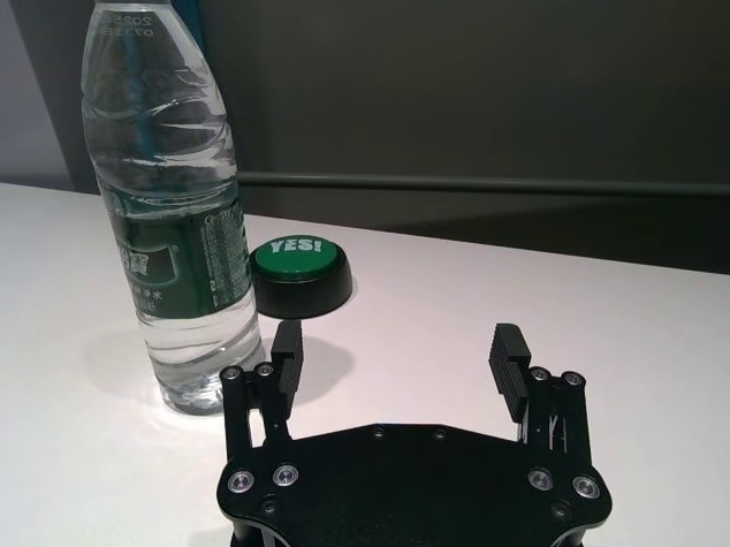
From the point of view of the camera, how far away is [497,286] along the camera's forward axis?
379 millimetres

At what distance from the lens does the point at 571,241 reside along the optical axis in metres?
0.967

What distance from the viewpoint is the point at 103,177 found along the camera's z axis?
19.4 centimetres

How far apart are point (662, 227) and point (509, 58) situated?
1.540 feet

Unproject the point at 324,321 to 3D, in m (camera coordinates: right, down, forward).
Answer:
(-0.030, 0.036, 0.339)

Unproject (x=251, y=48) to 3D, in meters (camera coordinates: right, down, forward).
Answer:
(-0.217, -0.430, 0.869)

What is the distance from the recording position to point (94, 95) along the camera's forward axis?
179 millimetres

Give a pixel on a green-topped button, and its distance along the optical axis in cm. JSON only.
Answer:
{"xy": [302, 275], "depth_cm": 33.3}

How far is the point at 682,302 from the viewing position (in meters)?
0.357

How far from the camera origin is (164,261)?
0.208m

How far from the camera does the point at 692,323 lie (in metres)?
0.333

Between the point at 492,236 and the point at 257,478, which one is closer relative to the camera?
the point at 257,478

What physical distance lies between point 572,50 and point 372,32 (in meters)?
0.353

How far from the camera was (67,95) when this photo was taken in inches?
23.57

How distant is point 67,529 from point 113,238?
324 mm

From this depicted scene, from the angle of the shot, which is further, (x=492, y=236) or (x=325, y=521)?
(x=492, y=236)

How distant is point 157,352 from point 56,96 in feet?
1.707

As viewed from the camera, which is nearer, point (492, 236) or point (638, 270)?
point (638, 270)
